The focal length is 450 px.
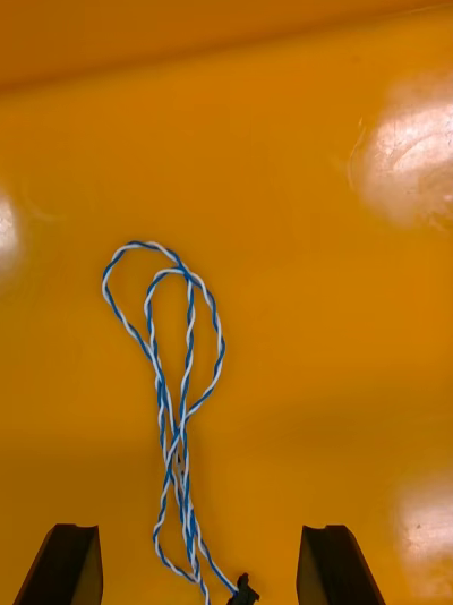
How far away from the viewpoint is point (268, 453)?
16.8 cm

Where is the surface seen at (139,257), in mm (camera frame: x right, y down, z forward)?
(-30, -15, 154)

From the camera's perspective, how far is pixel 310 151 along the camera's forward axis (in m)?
0.15

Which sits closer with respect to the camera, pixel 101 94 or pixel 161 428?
pixel 101 94

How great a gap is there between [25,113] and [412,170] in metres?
0.13

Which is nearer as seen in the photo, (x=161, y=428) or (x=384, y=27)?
(x=384, y=27)

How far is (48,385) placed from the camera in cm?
16.3

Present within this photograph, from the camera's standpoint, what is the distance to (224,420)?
166mm

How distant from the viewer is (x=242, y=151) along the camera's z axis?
0.15m

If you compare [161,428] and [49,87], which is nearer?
[49,87]

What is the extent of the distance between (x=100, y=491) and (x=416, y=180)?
0.16 meters

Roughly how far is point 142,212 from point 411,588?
0.18m

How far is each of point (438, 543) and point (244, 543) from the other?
7.7 centimetres

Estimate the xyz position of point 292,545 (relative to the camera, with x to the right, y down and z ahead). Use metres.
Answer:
(0.027, 0.097, 0.176)

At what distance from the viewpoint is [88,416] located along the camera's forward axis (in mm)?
165

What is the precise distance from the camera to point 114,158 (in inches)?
5.85

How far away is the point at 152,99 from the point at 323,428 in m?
0.13

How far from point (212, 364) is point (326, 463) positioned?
0.193 feet

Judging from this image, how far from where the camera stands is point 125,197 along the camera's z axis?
5.94 inches

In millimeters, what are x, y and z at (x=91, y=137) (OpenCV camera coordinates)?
(-45, -54, 147)

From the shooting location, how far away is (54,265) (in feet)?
0.51
